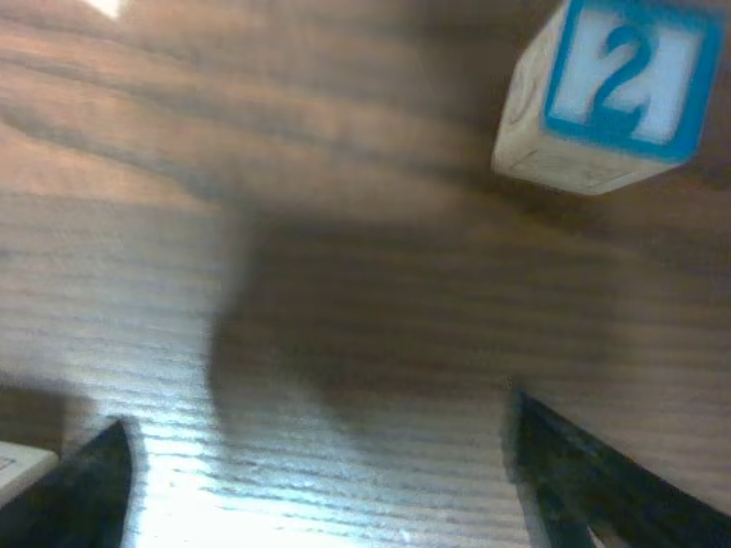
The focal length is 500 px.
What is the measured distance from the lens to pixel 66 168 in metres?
0.122

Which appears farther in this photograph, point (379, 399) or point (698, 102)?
point (379, 399)

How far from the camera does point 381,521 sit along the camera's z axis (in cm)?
12.4

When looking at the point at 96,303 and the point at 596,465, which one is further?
the point at 96,303

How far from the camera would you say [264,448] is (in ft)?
0.403

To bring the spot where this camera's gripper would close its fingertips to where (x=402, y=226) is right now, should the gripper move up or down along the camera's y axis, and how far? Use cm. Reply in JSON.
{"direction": "up", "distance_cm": 4.7}

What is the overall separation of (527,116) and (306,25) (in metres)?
0.062

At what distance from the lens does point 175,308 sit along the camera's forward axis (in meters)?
0.123

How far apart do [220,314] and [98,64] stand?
7.4 cm

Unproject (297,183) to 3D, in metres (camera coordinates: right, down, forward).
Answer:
(-0.018, -0.023, 0.126)

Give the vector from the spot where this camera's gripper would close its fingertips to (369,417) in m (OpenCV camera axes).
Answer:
(0.011, 0.002, 0.031)

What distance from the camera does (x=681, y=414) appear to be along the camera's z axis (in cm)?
13.1

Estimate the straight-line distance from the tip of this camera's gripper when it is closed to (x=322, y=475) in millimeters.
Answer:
34

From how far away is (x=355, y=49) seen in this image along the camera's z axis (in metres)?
0.128

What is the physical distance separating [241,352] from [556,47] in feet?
0.318

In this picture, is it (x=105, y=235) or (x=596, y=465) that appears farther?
(x=105, y=235)

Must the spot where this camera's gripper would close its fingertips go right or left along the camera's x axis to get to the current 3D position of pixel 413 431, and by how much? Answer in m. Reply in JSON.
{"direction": "right", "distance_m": 0.022}

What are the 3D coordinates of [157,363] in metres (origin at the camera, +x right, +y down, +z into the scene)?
(-0.053, 0.023, 0.122)

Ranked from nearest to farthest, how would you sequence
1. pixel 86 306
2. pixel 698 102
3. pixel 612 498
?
pixel 612 498 < pixel 698 102 < pixel 86 306

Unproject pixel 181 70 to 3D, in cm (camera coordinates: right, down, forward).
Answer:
(-4.8, -5.3, 12.5)

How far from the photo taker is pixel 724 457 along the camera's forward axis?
0.131 meters

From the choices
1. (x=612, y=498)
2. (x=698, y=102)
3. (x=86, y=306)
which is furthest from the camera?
(x=86, y=306)

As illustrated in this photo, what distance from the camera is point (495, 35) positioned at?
131 millimetres

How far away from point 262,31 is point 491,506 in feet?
0.441

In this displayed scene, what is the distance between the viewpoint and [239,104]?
4.94 inches

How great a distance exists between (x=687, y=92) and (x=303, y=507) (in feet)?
0.404

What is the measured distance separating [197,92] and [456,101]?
0.067 m
